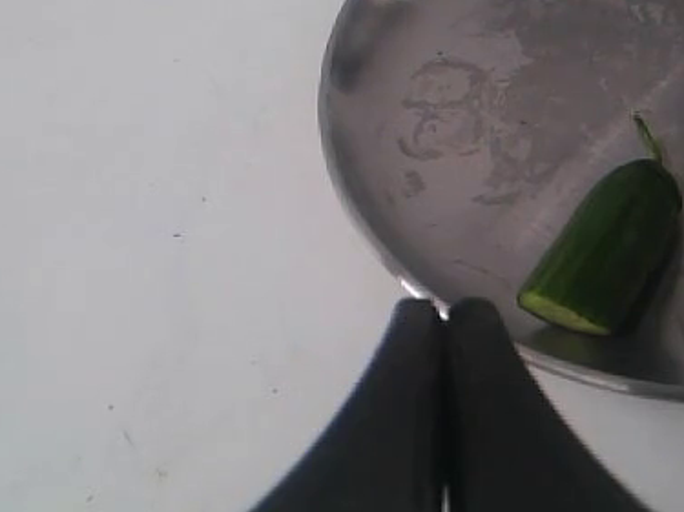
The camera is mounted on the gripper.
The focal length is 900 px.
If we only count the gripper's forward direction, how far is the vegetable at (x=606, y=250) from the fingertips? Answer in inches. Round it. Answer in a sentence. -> The fingertips would draw level with the vegetable at (x=606, y=250) after a forward move of 3 in.
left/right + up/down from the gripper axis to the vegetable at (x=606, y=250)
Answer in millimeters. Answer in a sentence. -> The gripper should go 38 mm to the right and 28 mm down.
